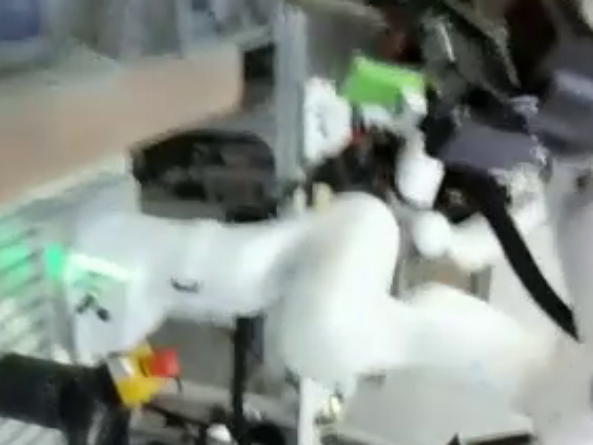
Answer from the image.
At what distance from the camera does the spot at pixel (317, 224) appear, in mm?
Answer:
911 millimetres
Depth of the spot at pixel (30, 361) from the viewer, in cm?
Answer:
83.4 centimetres
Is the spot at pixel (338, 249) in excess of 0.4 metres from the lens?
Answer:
yes
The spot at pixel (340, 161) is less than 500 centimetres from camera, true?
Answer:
yes
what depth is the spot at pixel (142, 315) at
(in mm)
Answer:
947 millimetres
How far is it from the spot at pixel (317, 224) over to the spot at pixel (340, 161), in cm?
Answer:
120.9 centimetres
